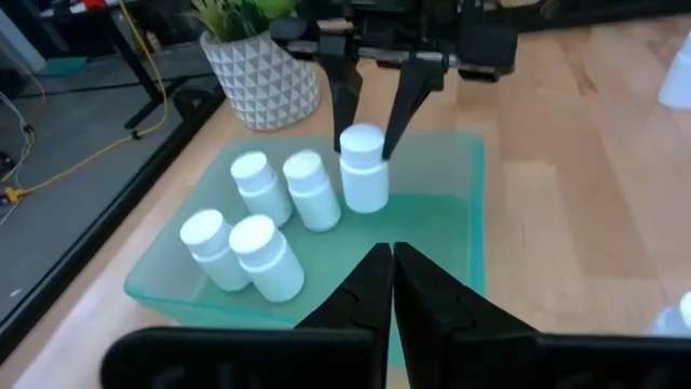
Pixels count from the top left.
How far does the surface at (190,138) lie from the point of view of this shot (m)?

0.522 meters from the camera.

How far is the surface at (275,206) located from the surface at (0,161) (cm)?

About 326.2 centimeters, straight-line.

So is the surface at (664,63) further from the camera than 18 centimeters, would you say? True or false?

True.

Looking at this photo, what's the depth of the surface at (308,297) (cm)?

The surface at (308,297) sits about 29.2 centimeters away.

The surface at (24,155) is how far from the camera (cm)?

It's 256.1 centimeters away.

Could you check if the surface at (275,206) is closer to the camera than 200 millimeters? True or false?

False.

